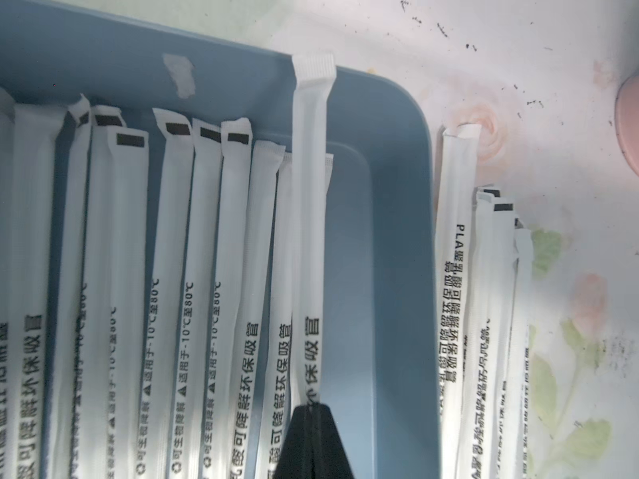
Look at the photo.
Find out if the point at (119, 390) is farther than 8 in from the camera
no
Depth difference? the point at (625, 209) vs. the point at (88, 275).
5.1 in, approximately.
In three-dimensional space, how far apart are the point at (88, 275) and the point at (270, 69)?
Somewhere around 4.1 in.
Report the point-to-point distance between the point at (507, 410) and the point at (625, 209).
About 7.5 in apart.
